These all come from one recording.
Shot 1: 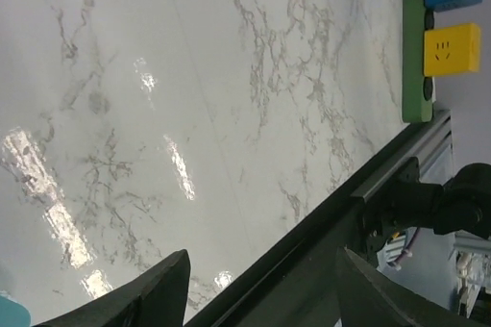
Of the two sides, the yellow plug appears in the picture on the right.
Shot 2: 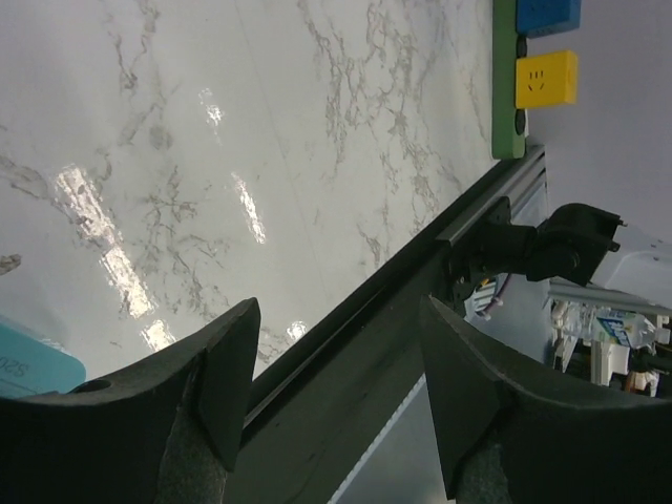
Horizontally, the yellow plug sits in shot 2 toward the right.
